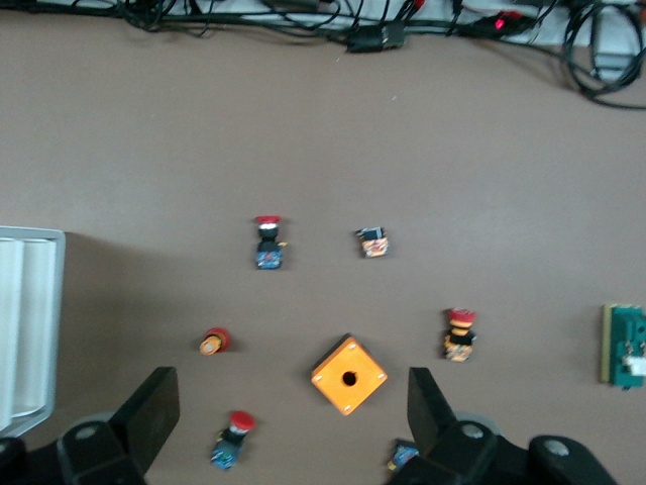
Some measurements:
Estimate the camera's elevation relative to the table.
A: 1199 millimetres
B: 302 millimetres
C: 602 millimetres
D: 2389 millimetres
C
